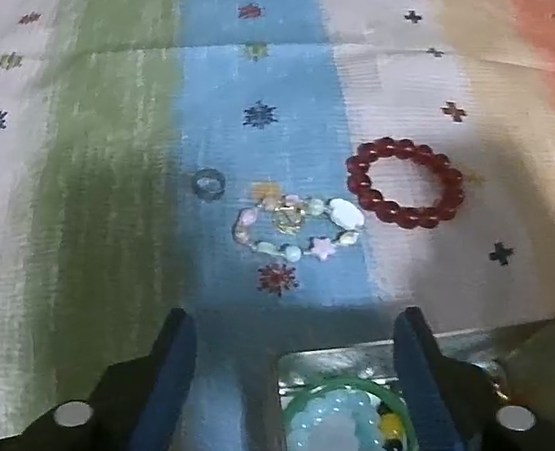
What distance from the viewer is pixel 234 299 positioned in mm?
267

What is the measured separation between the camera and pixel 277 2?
39.0 cm

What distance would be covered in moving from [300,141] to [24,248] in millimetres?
185

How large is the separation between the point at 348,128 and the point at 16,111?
0.756 feet

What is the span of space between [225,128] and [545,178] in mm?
232

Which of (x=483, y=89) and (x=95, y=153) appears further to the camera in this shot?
(x=483, y=89)

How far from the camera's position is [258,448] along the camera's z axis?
0.23 metres

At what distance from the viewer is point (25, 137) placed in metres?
0.30

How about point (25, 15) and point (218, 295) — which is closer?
point (218, 295)

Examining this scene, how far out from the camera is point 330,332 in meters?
0.27

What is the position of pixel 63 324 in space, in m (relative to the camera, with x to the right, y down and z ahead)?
(-0.113, 0.053, 0.245)

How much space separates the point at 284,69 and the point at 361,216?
0.13 metres

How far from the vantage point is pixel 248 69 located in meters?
0.35

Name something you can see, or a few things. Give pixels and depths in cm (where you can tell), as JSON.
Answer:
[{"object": "red bead bracelet", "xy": [405, 184]}, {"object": "shell bracelet", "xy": [298, 226]}, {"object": "small ring", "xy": [208, 184]}, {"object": "metal tin", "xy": [534, 363], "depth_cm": 22.4}, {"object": "pale blue bead bracelet", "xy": [336, 450]}]

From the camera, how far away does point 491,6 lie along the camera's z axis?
1.387 feet

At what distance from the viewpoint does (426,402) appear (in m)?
0.09

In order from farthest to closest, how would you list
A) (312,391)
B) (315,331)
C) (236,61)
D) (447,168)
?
(236,61) → (447,168) → (315,331) → (312,391)

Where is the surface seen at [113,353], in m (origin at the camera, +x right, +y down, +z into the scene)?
(-0.084, 0.066, 0.240)
